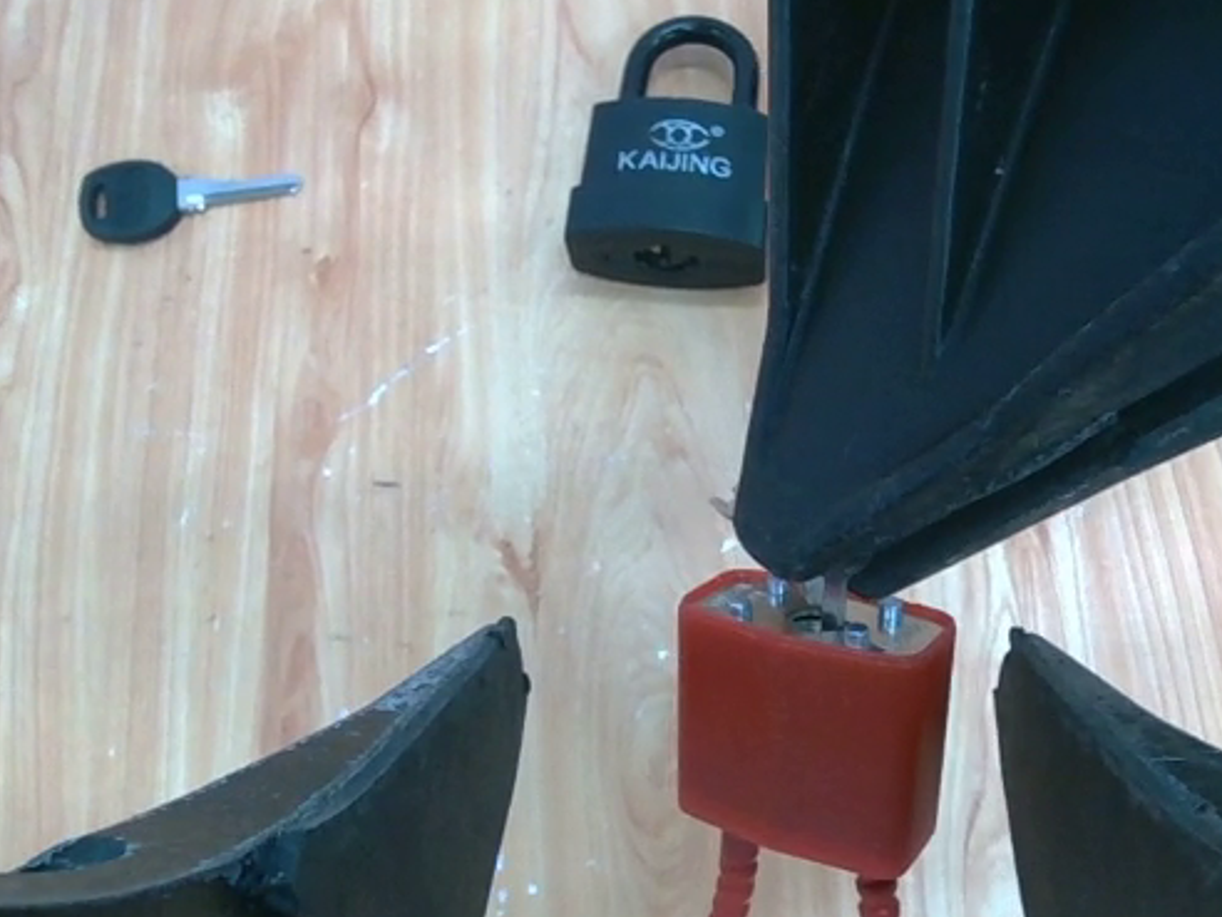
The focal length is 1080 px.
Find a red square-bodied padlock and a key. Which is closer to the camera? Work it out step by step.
Red square-bodied padlock: at (815, 702), depth: about 12.7 cm
Key: at (135, 195), depth: about 31.9 cm
Comparison: 12.7 < 31.9
Answer: red square-bodied padlock
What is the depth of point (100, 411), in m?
0.306
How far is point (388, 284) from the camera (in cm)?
31.8
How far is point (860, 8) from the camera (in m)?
0.104
